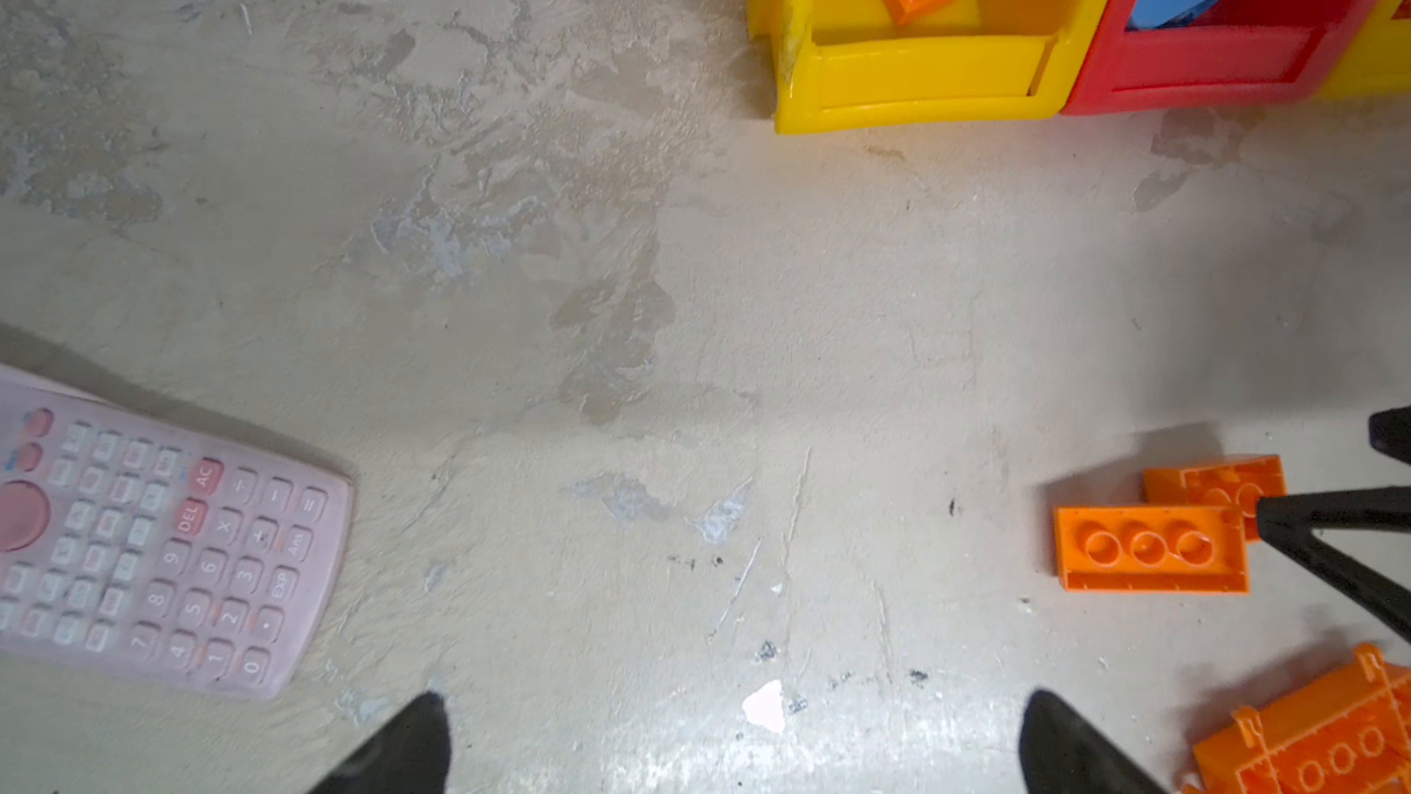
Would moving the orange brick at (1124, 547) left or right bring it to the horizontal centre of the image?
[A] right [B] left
B
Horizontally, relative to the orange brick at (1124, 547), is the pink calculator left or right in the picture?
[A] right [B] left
B
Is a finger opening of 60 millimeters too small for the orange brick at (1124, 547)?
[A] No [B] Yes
A
